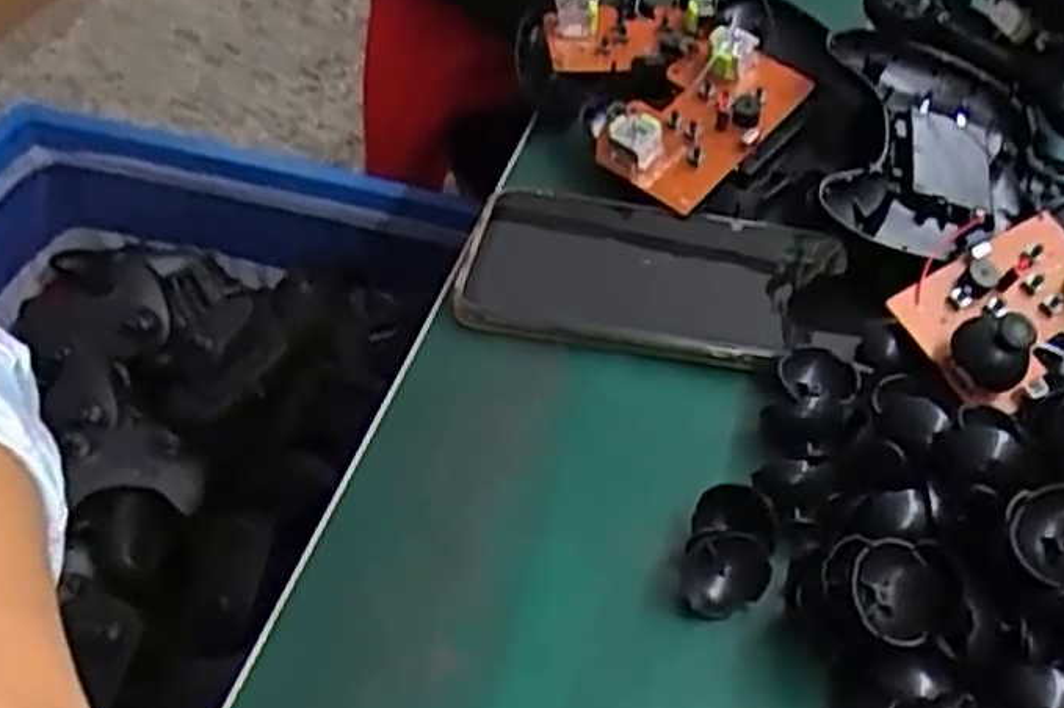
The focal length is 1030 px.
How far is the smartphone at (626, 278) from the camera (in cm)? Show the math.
Edge pixels: (479, 221), (839, 273)
Real span across the line of sight ≈ 14.1 cm
Span in pixels = √((839 - 479)² + (273 - 221)²) = 364 px
Depth = focal length × real span / span in pixels = 1030 × 14.1 / 364 = 39.9 cm
